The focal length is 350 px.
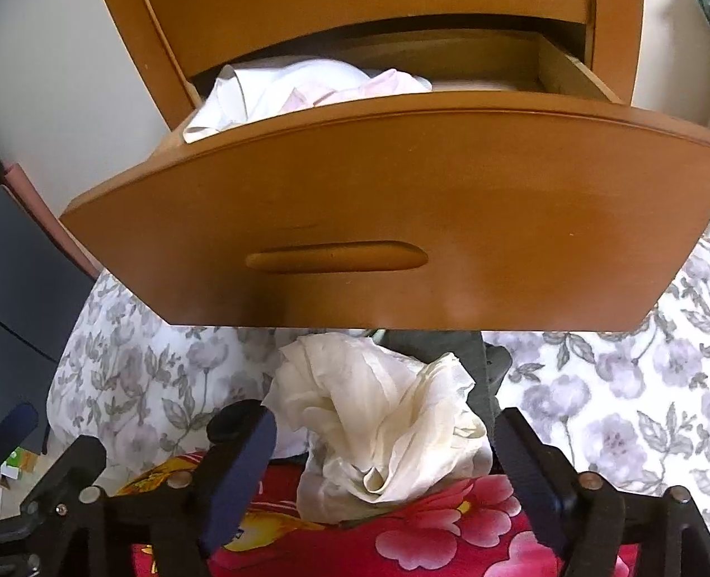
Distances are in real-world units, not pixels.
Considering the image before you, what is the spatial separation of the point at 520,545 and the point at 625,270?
14.4 cm

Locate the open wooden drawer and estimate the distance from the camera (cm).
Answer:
(403, 214), 14.1 cm

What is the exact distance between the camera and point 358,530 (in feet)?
0.455

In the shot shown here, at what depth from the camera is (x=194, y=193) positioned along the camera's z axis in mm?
148

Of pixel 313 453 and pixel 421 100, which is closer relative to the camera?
pixel 421 100

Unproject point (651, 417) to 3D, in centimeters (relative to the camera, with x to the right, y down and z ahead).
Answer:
(28.9, 12.1, 22.4)

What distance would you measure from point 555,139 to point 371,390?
5.86 inches

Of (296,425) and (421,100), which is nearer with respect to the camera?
(421,100)

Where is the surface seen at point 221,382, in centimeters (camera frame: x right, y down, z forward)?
(-16.1, 10.8, 37.6)

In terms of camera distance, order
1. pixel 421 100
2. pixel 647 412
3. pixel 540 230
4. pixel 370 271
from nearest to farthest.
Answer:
pixel 421 100 < pixel 540 230 < pixel 370 271 < pixel 647 412

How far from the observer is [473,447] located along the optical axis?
196mm

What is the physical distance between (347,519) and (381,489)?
3.2 centimetres

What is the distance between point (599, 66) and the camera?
189 millimetres

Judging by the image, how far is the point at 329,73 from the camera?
10.98 inches

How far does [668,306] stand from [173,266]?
19.44 inches

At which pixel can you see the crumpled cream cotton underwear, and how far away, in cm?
(383,421), 17.3 cm

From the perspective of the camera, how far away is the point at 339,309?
213 millimetres

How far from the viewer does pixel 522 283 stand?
0.161 meters

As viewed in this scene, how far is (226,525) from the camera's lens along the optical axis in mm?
66
